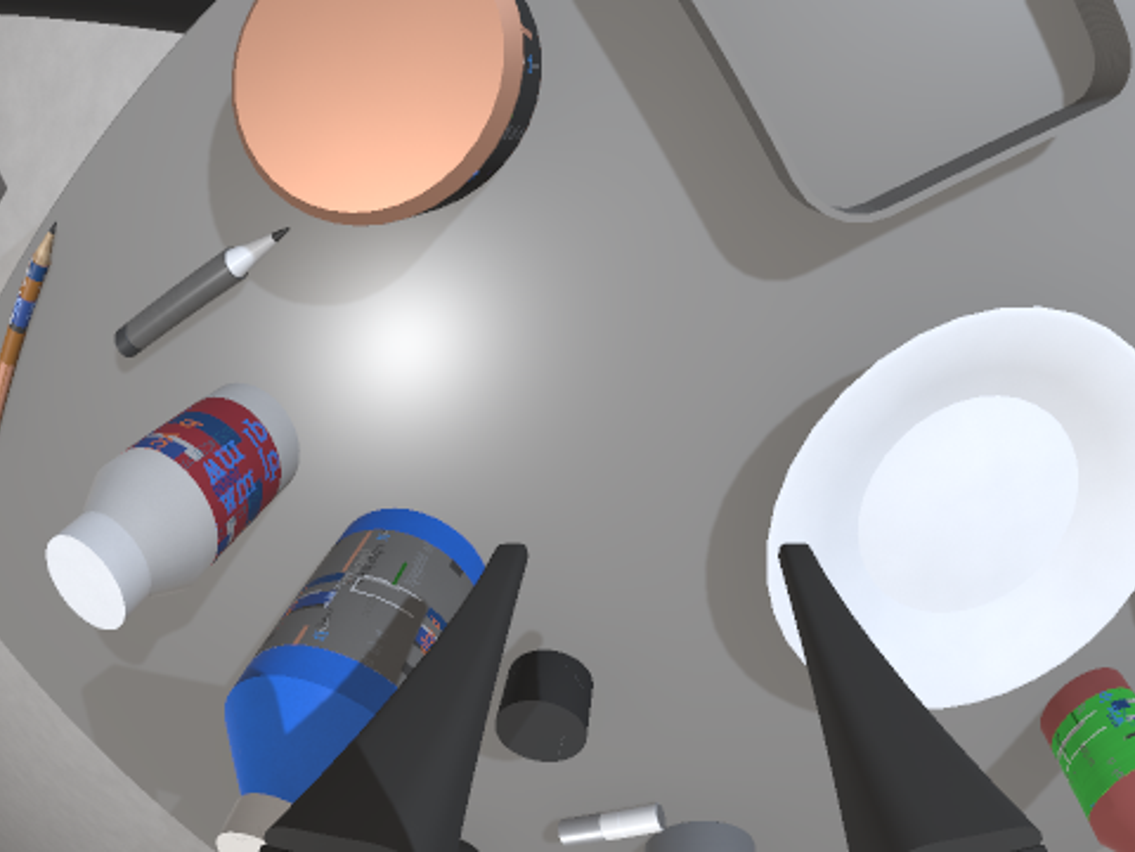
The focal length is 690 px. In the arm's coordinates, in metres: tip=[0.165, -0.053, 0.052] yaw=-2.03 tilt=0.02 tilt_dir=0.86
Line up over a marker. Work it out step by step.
Marker: pixel (192, 294)
Where the gripper would land: (657, 406)
Gap right in the image ≈ -0.153 m
Gap up in the image ≈ 0.045 m
Image right, in the arm's axes = (cos(yaw), sin(yaw)) = (cos(-2.03), sin(-2.03)) = (-0.443, -0.896)
Image up, in the arm's axes = (-sin(yaw), cos(yaw)) = (0.896, -0.443)
Move = gap right × image right + gap up × image up = -0.153 × (-0.443, -0.896) + 0.045 × (0.896, -0.443) = (0.108, 0.117) m
Goal = tip + move = (0.165, -0.053) + (0.108, 0.117) = (0.273, 0.064) m
Distance to move = √(0.108² + 0.117²) = 0.159 m
Lined up already (within 0.02 m)? 0.159 ≥ 0.02, so no
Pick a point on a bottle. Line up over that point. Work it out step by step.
Bottle: pixel (339, 659)
Where the gripper would land: (657, 406)
Gap right in the image ≈ -0.082 m
Gap up in the image ≈ -0.040 m
Image right, in the arm's axes = (cos(yaw), sin(yaw)) = (cos(-2.03), sin(-2.03)) = (-0.443, -0.896)
Image up, in the arm's axes = (-sin(yaw), cos(yaw)) = (0.896, -0.443)
Move = gap right × image right + gap up × image up = -0.082 × (-0.443, -0.896) + (-0.040) × (0.896, -0.443) = (0.000, 0.091) m
Goal = tip + move = (0.165, -0.053) + (0.000, 0.091) = (0.165, 0.038) m
Distance to move = √(0.000² + 0.091²) = 0.091 m
Lined up already (within 0.02 m)? 0.091 ≥ 0.02, so no
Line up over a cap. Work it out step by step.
Cap: pixel (545, 706)
Where the gripper would land: (657, 406)
Gap right in the image ≈ -0.039 m
Gap up in the image ≈ -0.103 m
Image right, in the arm's axes = (cos(yaw), sin(yaw)) = (cos(-2.03), sin(-2.03)) = (-0.443, -0.896)
Image up, in the arm's axes = (-sin(yaw), cos(yaw)) = (0.896, -0.443)
Move = gap right × image right + gap up × image up = -0.039 × (-0.443, -0.896) + (-0.103) × (0.896, -0.443) = (-0.075, 0.081) m
Goal = tip + move = (0.165, -0.053) + (-0.075, 0.081) = (0.090, 0.028) m
Distance to move = √((-0.075)² + 0.081²) = 0.110 m
Lined up already (within 0.02 m)? 0.110 ≥ 0.02, so no
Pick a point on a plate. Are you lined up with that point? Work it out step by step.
Plate: pixel (984, 498)
Where the gripper would land: (657, 406)
Gap right in the image ≈ 0.117 m
Gap up in the image ≈ -0.033 m
Image right, in the arm's axes = (cos(yaw), sin(yaw)) = (cos(-2.03), sin(-2.03)) = (-0.443, -0.896)
Image up, in the arm's axes = (-sin(yaw), cos(yaw)) = (0.896, -0.443)
Move = gap right × image right + gap up × image up = 0.117 × (-0.443, -0.896) + (-0.033) × (0.896, -0.443) = (-0.081, -0.090) m
Goal = tip + move = (0.165, -0.053) + (-0.081, -0.090) = (0.084, -0.143) m
Distance to move = √((-0.081)² + (-0.090)²) = 0.121 m
Lined up (within 0.02 m)? 0.121 ≥ 0.02, so no
